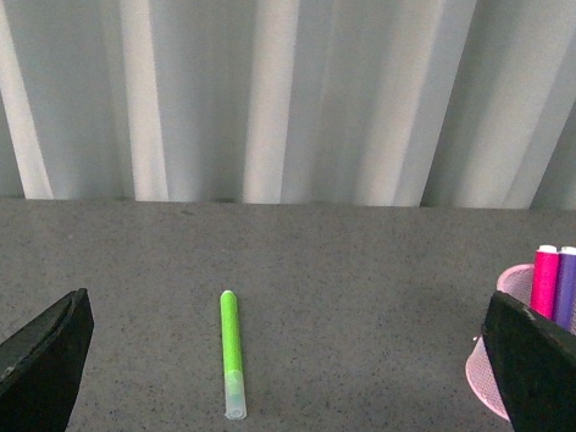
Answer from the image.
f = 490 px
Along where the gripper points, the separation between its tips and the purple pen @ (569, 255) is 0.21 m.
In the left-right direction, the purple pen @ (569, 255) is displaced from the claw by 0.24 m to the right.
